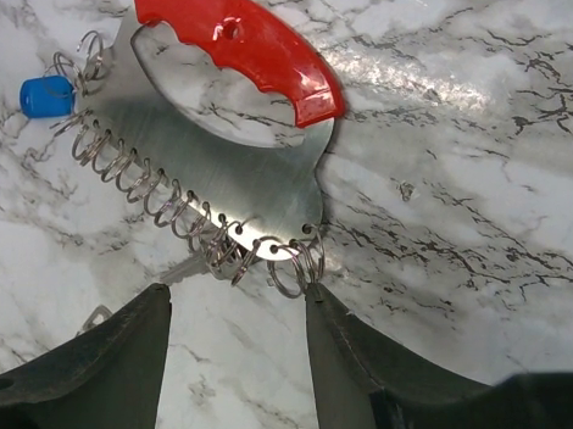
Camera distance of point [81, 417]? 7.0 cm
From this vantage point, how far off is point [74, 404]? 6.8 cm
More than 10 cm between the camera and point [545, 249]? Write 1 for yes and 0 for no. 1
